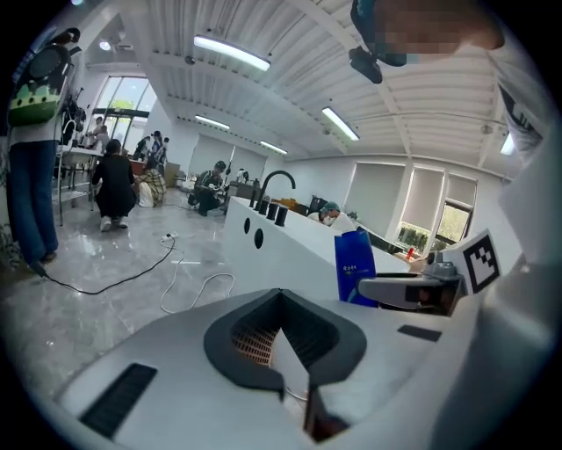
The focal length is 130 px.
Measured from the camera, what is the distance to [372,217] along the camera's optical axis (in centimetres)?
315.2

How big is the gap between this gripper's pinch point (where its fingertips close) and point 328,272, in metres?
0.259

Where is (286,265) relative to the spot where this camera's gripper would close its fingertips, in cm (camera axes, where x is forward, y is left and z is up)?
(36.0, -1.6, -10.0)

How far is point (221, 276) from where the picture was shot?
927 millimetres

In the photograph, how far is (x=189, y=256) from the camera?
101.3 centimetres

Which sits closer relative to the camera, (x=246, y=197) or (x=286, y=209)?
(x=286, y=209)

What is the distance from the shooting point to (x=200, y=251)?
1147mm

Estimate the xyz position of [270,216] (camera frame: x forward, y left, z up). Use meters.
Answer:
(0.651, 0.046, 0.036)

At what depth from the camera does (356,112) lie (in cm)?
202.2

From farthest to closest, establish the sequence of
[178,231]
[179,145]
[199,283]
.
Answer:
[179,145] > [178,231] > [199,283]

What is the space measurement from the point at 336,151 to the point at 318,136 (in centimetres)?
90.6

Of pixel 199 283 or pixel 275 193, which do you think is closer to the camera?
pixel 199 283

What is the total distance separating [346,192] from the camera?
389.9 cm

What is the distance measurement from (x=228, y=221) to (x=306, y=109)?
315.0cm

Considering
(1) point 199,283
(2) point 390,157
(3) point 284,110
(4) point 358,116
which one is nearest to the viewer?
(1) point 199,283

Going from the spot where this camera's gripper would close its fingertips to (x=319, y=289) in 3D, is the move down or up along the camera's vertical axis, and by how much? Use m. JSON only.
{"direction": "down", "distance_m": 0.131}

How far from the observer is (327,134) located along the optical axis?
274.3 centimetres

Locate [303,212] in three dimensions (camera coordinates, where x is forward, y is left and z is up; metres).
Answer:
(4.381, -0.780, 0.393)

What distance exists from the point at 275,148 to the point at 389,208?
446.2 cm

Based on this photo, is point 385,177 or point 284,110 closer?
point 284,110

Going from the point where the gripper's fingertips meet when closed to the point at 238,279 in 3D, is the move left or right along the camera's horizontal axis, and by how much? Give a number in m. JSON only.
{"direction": "left", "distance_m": 0.301}

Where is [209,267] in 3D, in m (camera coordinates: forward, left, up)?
(0.975, 0.574, -0.355)

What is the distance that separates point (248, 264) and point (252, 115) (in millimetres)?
4435

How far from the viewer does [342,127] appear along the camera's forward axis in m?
2.284

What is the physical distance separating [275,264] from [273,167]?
215.31 inches

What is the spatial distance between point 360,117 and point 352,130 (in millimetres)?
354

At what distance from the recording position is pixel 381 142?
2.648 meters
